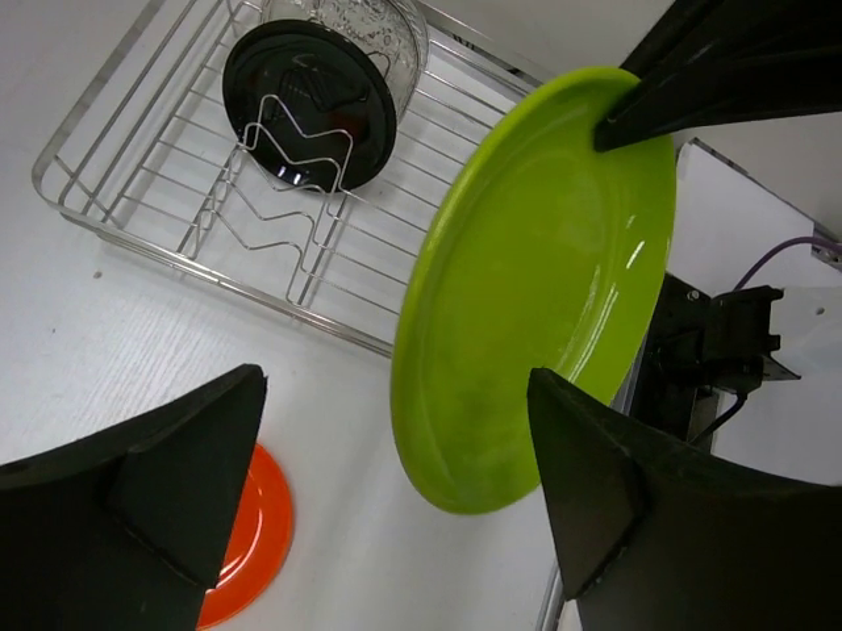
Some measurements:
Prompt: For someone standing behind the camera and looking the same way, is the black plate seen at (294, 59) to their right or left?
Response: left

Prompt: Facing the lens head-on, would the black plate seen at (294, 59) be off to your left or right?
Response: right

